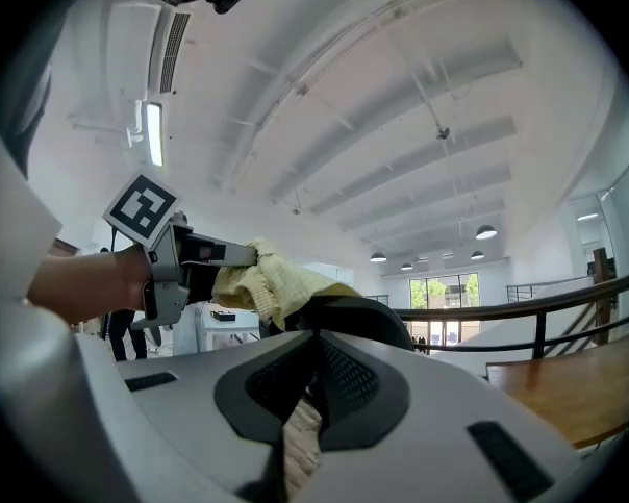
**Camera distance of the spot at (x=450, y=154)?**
90 inches.

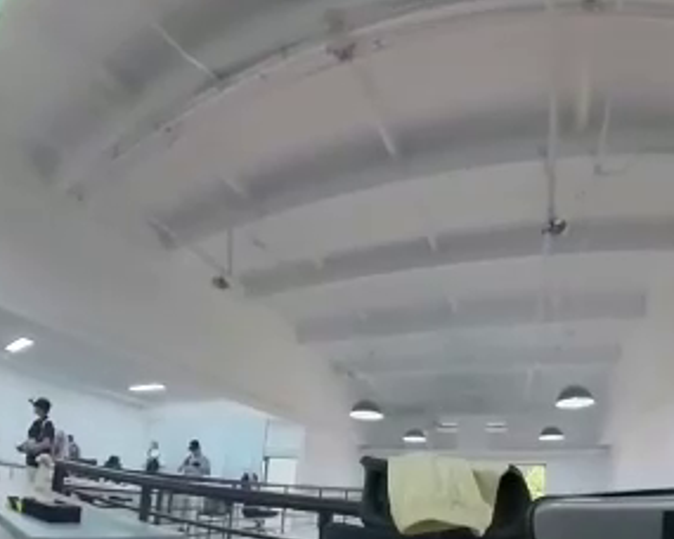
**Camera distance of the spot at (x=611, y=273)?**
151 inches.

